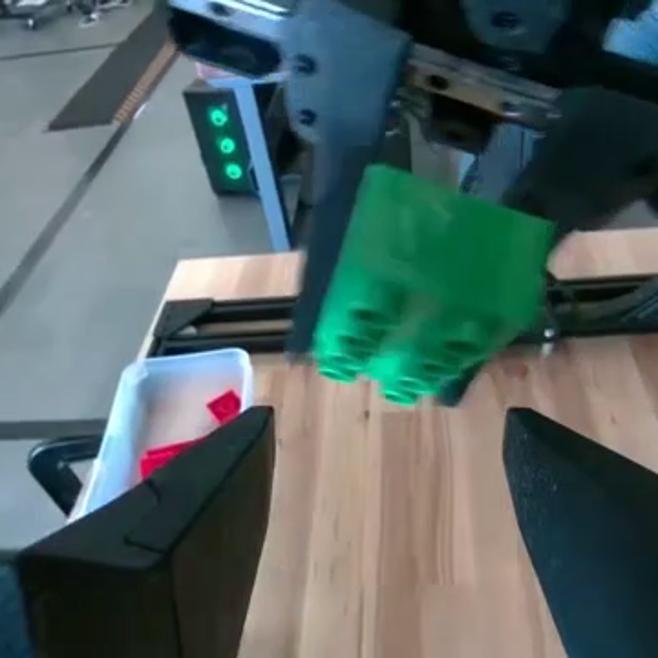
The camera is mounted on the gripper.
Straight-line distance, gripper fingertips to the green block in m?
Approximately 0.029 m
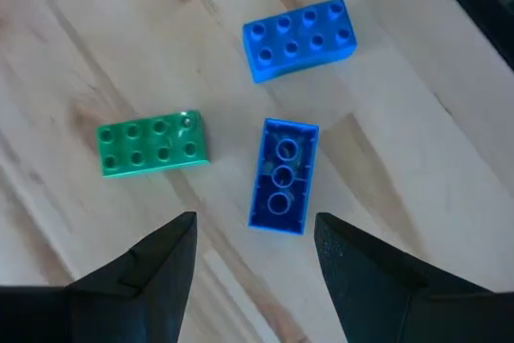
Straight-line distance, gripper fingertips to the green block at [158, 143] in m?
Approximately 0.100 m
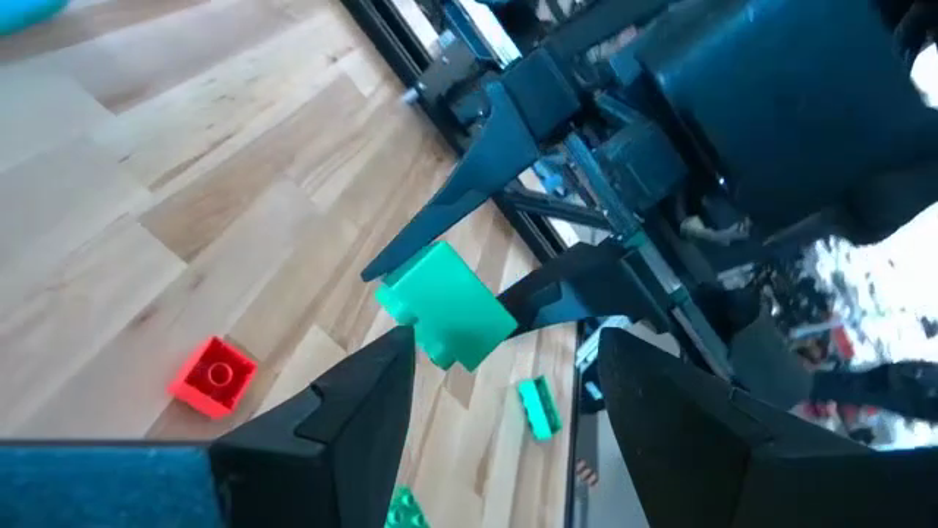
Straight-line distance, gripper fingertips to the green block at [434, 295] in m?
Approximately 0.059 m
